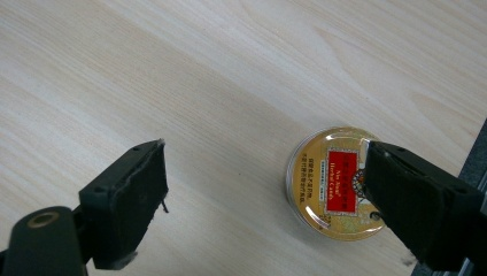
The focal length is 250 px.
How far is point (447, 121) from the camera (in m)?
0.18
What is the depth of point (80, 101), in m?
0.17
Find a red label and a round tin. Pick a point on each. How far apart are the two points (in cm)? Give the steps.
Red label: at (342, 159), depth ≈ 15.1 cm
Round tin: at (330, 204), depth ≈ 14.8 cm
Offset across the image ≈ 2.8 cm
Depth offset = 15.1 - 14.8 = 0.3 cm
Total distance = sqrt(offset across the image^2 + depth offset^2) = sqrt(2.8^2 + 0.3^2) = 2.8 cm
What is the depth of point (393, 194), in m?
0.08
